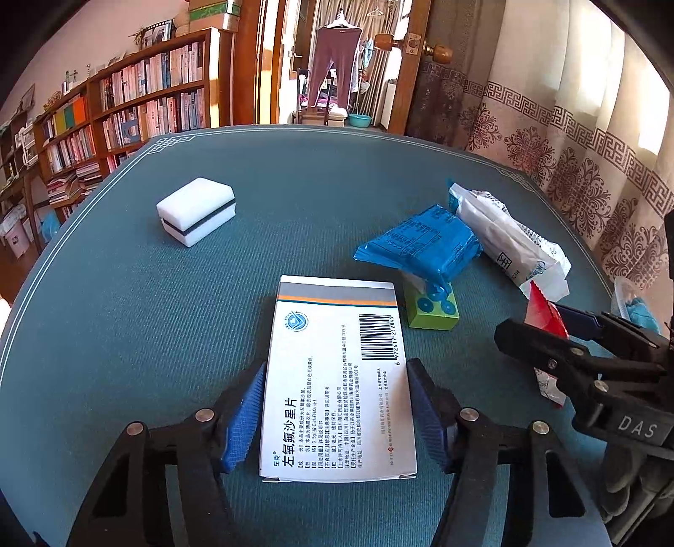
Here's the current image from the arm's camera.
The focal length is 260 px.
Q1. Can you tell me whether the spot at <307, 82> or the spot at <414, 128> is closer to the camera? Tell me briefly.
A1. The spot at <414, 128>, by the look of it.

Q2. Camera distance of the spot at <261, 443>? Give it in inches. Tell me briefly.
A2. 3.4 inches.

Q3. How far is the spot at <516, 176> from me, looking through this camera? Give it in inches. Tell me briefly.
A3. I'd estimate 15.6 inches.

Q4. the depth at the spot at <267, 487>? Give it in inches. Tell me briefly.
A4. The camera is 3.5 inches from the spot at <267, 487>.

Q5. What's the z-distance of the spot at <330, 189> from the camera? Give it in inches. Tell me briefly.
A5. Around 9.4 inches.

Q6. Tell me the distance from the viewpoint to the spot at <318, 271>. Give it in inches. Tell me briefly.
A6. It's about 6.7 inches away.

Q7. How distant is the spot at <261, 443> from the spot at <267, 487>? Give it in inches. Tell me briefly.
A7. It's about 1.1 inches.

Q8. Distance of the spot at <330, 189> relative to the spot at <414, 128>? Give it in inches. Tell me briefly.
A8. Estimated: 28.0 inches.

